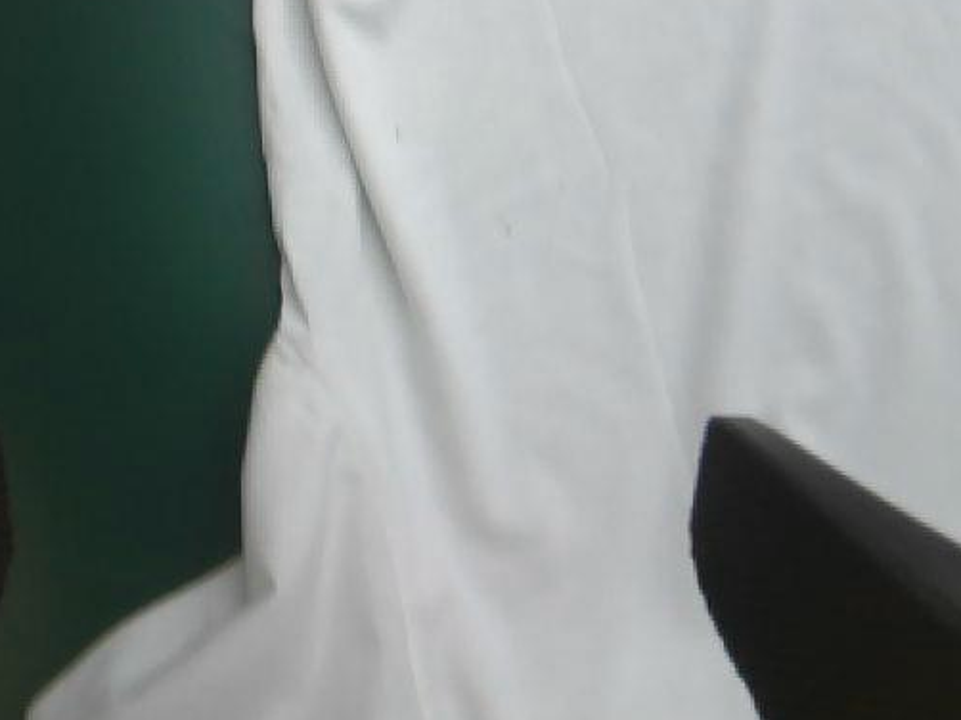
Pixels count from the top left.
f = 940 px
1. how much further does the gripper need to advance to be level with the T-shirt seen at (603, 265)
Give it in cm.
20.7 centimeters.
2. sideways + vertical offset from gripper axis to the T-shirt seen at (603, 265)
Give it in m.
0.091 meters to the right; 0.057 meters down.
